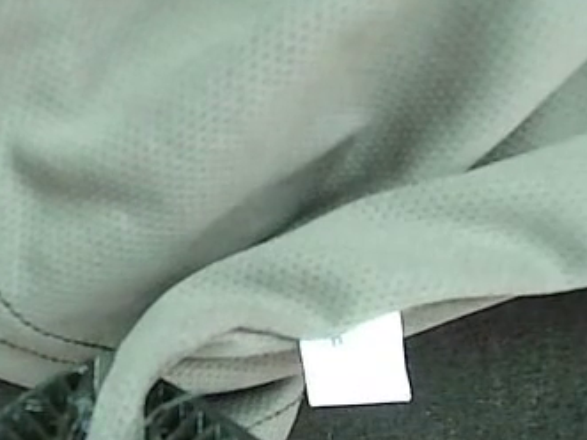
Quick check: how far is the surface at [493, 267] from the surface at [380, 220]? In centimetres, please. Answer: Close to 2.2 centimetres.
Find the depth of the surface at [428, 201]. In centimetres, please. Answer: That's 14.9 centimetres.
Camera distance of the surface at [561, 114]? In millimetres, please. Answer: 168 millimetres.
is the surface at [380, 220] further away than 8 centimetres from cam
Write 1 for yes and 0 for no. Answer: 1
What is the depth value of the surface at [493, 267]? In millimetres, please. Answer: Estimated at 150 millimetres.
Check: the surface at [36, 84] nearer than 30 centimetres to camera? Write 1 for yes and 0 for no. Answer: 1
